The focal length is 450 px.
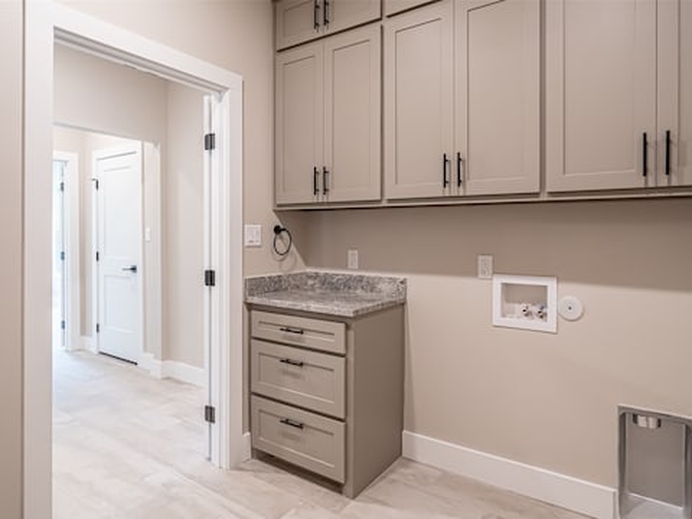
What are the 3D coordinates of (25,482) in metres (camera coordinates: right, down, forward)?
(-1.19, 0.83, 1.68)

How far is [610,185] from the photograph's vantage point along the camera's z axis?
177cm

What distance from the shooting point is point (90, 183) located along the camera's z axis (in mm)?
4883

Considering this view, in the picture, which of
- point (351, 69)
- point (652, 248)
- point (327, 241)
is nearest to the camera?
point (652, 248)

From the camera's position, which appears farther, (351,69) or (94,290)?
(94,290)

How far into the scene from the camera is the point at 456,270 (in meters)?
2.45

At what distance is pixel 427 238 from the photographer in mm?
2545

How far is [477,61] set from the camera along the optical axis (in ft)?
6.72

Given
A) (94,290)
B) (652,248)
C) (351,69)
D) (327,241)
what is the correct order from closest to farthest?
(652,248) < (351,69) < (327,241) < (94,290)

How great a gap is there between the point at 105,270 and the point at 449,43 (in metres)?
4.14

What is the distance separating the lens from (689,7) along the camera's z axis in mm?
1613

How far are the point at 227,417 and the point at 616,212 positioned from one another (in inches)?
87.3

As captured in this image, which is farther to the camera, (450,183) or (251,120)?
(251,120)

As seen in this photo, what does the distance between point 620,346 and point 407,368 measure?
1085mm

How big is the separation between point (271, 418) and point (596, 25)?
93.9 inches

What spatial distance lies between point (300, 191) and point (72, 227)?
3.58 m

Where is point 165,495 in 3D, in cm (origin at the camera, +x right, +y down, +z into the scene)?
(-89, 116, 222)

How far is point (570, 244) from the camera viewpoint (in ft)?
7.01

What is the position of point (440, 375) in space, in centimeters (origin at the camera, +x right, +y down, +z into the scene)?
(53, 65, 252)

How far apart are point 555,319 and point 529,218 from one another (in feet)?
1.66

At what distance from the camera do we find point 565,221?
2.14m

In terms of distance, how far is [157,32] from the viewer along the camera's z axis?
2094 millimetres

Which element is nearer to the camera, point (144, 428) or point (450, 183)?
point (450, 183)
